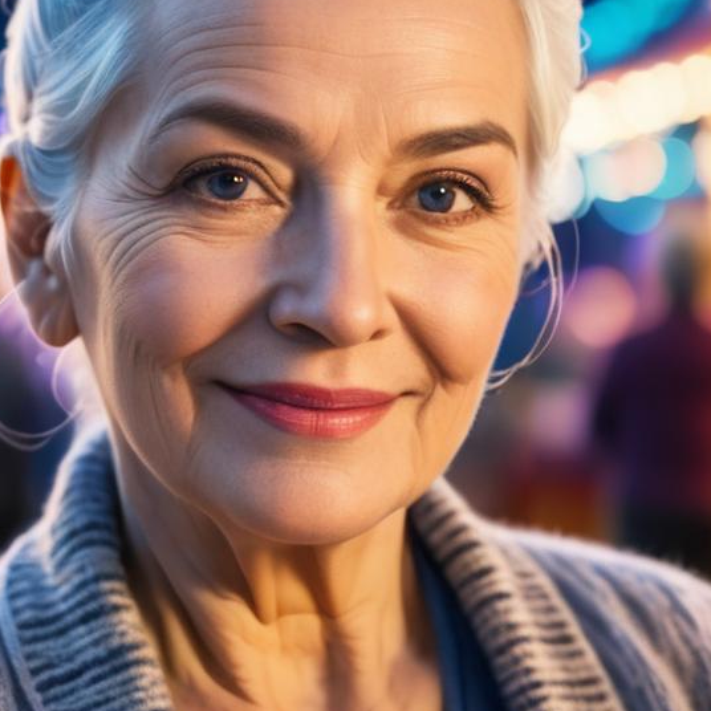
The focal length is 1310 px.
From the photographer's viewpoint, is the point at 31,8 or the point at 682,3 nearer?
the point at 31,8

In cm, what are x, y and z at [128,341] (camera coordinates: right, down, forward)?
(-22, -1, 124)

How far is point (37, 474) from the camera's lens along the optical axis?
6.28m

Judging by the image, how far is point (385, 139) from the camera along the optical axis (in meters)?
1.21

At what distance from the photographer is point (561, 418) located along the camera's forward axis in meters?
6.81

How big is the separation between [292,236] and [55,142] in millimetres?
314

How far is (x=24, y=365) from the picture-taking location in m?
4.63

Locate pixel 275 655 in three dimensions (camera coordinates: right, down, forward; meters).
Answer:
(-0.09, 0.33, 1.44)

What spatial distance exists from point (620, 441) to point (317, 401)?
11.3ft

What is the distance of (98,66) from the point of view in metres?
1.28

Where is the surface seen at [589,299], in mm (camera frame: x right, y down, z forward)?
(1873, -455, 10611)

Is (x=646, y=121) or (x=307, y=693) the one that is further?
(x=646, y=121)

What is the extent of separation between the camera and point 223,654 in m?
1.41

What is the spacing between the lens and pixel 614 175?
10750mm

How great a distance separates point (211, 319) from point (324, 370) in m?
0.12

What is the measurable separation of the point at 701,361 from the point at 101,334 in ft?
11.0

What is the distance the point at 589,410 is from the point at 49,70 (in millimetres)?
3454

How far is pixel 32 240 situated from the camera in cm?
144

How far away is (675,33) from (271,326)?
831 cm

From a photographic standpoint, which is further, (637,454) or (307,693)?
(637,454)

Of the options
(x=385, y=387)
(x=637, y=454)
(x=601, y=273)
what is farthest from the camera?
(x=601, y=273)

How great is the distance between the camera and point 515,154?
1.35 m

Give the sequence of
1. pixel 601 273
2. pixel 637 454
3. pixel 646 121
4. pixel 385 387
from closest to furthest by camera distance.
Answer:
pixel 385 387 → pixel 637 454 → pixel 646 121 → pixel 601 273
